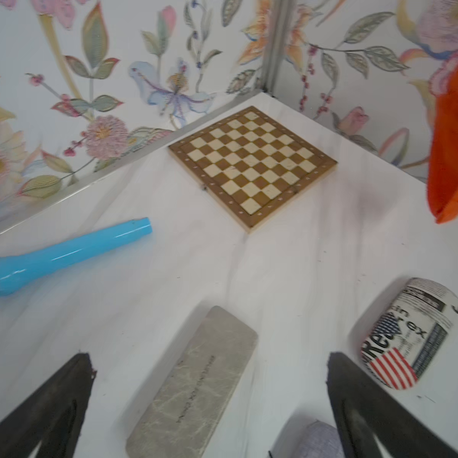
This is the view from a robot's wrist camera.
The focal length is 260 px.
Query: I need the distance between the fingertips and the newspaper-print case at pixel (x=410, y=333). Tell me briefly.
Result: approx 325mm
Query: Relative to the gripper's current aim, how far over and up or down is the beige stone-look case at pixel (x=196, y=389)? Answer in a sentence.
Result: Shift it 14mm to the left and 178mm down.
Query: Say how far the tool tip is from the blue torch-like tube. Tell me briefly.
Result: Approximately 326mm.
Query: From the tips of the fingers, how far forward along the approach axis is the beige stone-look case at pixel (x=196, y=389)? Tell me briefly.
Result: Roughly 104mm.
